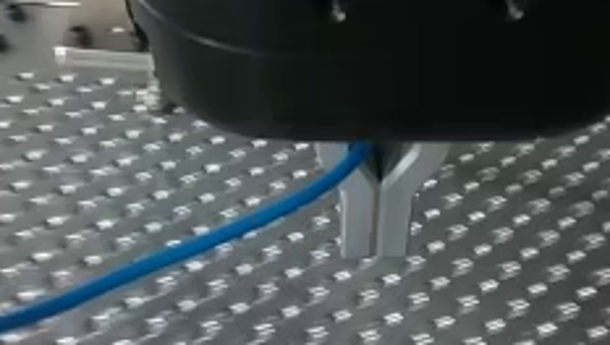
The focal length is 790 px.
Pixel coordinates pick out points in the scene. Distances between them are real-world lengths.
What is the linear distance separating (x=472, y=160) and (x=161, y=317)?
0.168 metres

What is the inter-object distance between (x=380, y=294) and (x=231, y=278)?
0.195ft

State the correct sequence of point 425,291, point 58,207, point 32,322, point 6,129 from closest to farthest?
point 32,322
point 425,291
point 58,207
point 6,129

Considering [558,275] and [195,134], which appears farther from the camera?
[195,134]

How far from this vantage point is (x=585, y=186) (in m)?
0.371

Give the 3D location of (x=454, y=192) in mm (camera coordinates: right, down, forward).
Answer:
(68, 9, 362)

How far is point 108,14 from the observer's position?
1.460 feet

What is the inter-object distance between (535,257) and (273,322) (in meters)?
0.116

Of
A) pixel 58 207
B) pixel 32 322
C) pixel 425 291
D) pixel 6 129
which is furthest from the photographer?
pixel 6 129

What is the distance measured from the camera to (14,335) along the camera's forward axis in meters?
0.288

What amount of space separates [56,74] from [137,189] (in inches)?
3.86

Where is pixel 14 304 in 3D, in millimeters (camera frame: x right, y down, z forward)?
(-109, 50, 299)

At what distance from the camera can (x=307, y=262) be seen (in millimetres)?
325

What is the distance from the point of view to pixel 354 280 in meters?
0.317

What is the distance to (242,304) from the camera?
306 millimetres

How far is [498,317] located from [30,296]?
180mm

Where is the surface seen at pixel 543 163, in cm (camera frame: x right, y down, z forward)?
(11.4, -0.4, 38.2)

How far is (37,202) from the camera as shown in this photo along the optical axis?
34.1cm

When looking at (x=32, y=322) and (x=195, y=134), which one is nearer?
(x=32, y=322)

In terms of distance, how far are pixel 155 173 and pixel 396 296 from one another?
122 millimetres

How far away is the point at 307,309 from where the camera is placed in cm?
30.5

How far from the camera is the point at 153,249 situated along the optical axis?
323mm
